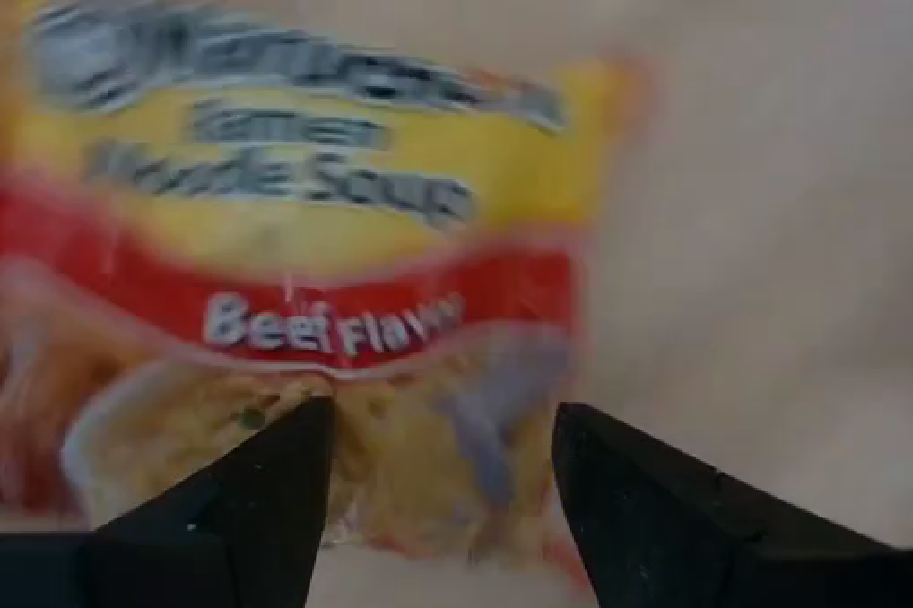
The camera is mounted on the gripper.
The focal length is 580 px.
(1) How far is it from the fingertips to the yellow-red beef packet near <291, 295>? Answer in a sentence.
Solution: The Euclidean distance from the gripper fingertips to the yellow-red beef packet near <291, 295> is 4.4 cm.
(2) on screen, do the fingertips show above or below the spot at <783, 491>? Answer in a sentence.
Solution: In the picture, the fingertips are above the spot at <783, 491>.
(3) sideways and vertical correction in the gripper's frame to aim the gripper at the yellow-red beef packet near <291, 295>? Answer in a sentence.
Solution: The in-plane displacement from the gripper axis to the yellow-red beef packet near <291, 295> amounts to 3.3 cm left and 2.0 cm up.
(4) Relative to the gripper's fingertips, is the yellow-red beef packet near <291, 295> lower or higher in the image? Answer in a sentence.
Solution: The yellow-red beef packet near <291, 295> is higher in the image.
